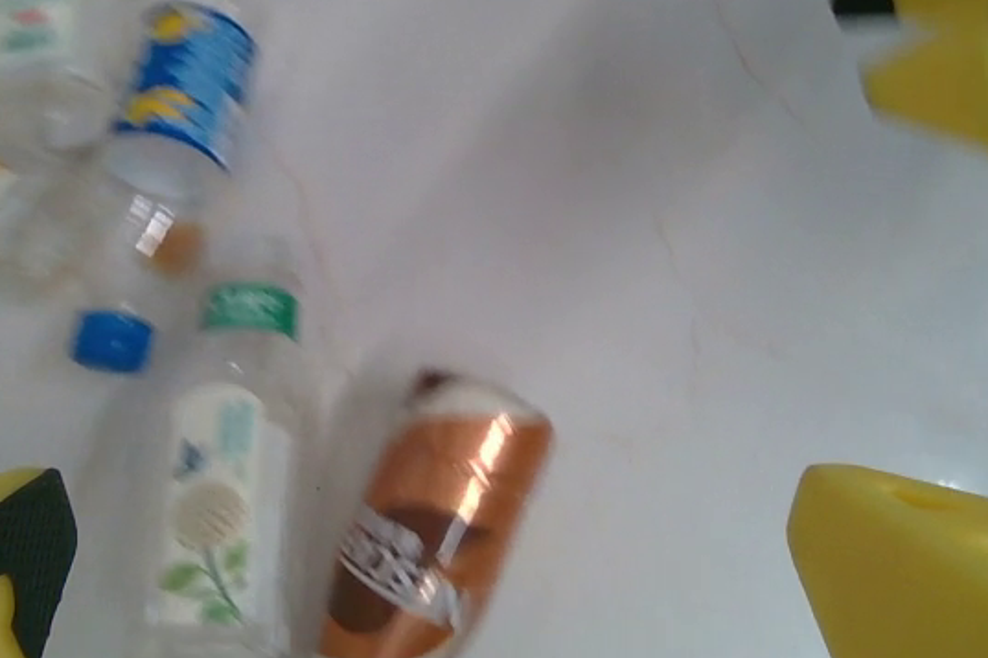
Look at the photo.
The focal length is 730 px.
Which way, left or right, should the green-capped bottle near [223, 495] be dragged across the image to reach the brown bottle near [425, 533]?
right
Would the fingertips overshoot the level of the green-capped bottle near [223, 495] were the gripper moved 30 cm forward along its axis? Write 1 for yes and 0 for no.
1
